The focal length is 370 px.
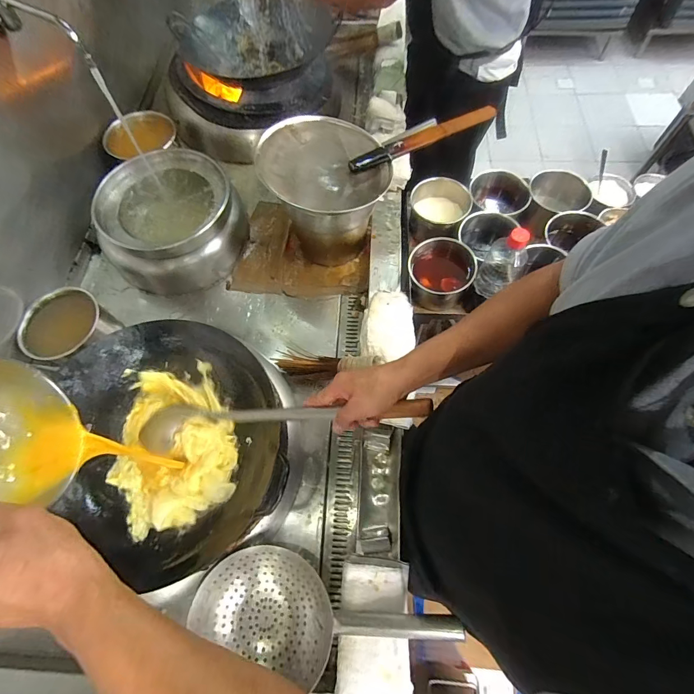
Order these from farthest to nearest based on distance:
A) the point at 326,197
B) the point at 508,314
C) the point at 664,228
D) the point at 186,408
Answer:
1. the point at 326,197
2. the point at 186,408
3. the point at 508,314
4. the point at 664,228

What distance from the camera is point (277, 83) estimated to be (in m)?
1.10

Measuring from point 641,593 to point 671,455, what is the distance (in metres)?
0.07

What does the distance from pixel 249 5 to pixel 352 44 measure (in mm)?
519

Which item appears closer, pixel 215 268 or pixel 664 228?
pixel 664 228

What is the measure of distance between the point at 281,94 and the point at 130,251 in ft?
2.18

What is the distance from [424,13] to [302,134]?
0.57m

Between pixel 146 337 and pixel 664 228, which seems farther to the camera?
pixel 146 337

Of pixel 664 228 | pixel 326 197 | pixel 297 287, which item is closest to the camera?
pixel 664 228

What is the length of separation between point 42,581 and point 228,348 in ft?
1.55

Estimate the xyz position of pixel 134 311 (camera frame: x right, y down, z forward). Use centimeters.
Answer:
(-56.5, -9.3, 99.3)

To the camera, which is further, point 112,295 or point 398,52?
point 398,52

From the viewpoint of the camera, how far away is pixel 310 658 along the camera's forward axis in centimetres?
64.1

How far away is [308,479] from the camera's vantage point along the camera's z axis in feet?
2.73

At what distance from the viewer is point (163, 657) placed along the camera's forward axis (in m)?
0.28

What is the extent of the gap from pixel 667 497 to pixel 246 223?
1088 millimetres

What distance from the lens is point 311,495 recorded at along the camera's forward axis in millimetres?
839

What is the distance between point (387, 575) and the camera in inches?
25.88

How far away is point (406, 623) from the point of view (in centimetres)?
61.4

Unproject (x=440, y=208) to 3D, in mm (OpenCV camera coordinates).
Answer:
(265, -393, 1057)

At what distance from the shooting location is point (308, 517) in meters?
0.81

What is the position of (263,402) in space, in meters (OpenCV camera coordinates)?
(-0.160, 0.107, 0.712)

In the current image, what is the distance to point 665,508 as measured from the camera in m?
0.19
